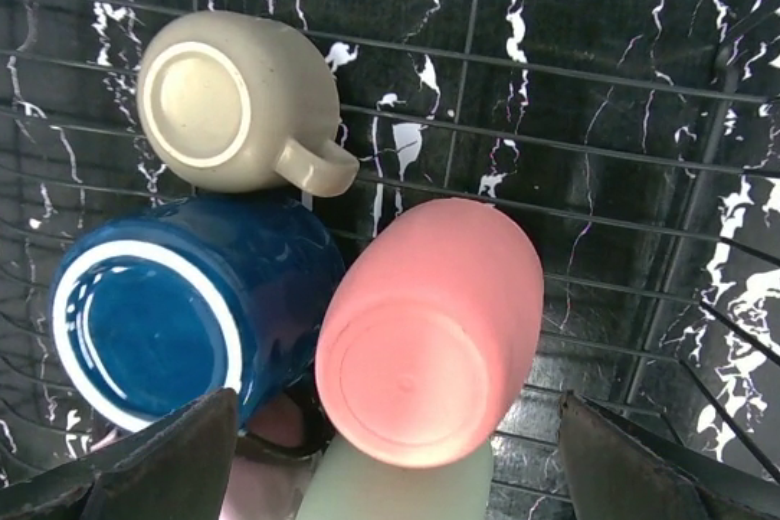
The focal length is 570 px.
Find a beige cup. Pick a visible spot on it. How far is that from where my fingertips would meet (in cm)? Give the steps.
Where the fingertips would meet: pixel (393, 405), depth ≈ 14.9 cm
Beige cup: pixel (229, 105), depth ≈ 18.6 cm
Ahead = object depth - fingertip depth = 18.6 - 14.9 = 3.7 cm
Right of the fingertips ≈ -5.5 cm
Down from the fingertips ≈ -9.4 cm
Straight-line distance = sqrt(ahead^2 + right^2 + down^2) = sqrt(3.7^2 + (-5.5)^2 + (-9.4)^2) = 11.5 cm
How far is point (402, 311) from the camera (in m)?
0.14
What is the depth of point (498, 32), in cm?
23.6
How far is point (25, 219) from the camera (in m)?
0.30
